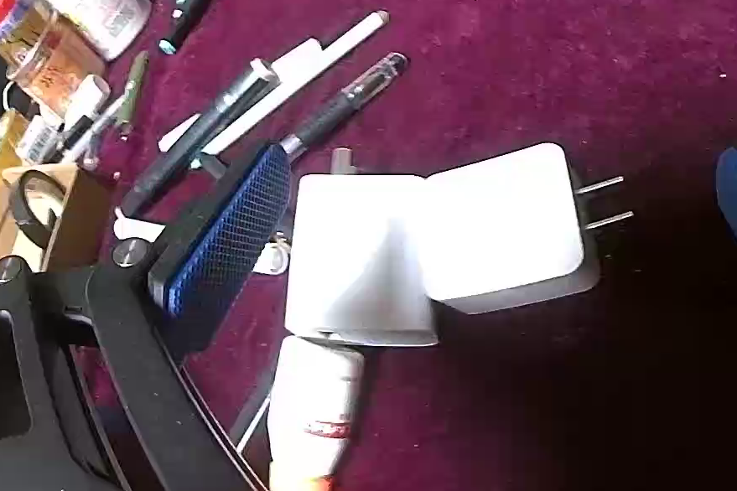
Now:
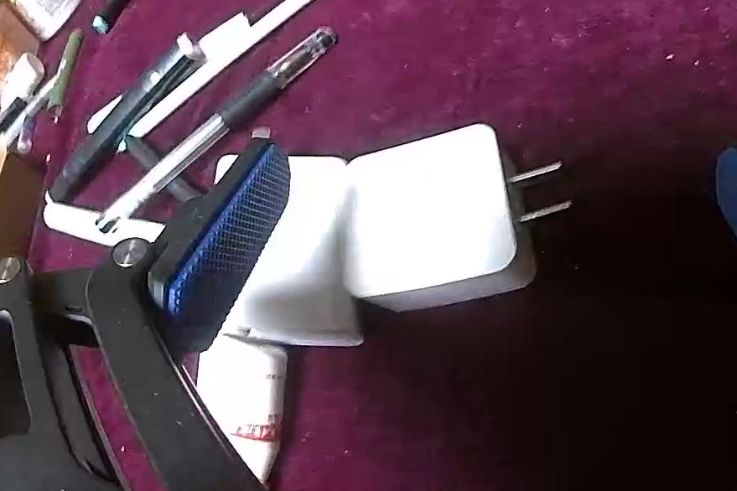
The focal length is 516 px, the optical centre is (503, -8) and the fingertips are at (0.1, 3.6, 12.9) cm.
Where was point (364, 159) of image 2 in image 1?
[440, 176]
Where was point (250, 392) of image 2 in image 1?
[327, 392]
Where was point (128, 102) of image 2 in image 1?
[202, 122]
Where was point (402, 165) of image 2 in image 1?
[475, 179]
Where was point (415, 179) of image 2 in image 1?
[486, 192]
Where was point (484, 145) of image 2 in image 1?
[553, 161]
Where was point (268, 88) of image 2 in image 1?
[344, 109]
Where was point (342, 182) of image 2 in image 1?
[418, 198]
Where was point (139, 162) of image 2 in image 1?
[214, 178]
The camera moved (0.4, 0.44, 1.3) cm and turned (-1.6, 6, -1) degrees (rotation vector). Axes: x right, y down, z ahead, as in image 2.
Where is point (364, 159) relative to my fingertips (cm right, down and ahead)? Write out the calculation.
Same point in image 1: (440, 176)
Lens distortion: too large to triangulate
Estimated depth ≈ 14.5 cm
Right of the camera ≈ -4.2 cm
Down from the camera ≈ 5.0 cm
From the fingertips = (right, down, depth) − fingertips = (-4.2, 5.0, 14.5) − (0.1, 3.6, 12.9) = (-4.3, 1.4, 1.6) cm
Between the fingers? maybe
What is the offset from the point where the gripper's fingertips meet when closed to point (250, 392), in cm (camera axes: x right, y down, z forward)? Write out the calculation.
Same point in image 1: (327, 392)
Lens distortion: too large to triangulate
Estimated depth ≈ 10.0 cm
Right of the camera ≈ -7.2 cm
Down from the camera ≈ 11.4 cm
From the fingertips = (right, down, depth) − fingertips = (-7.2, 11.4, 10.0) − (0.1, 3.6, 12.9) = (-7.3, 7.8, -2.9) cm
Between the fingers? no
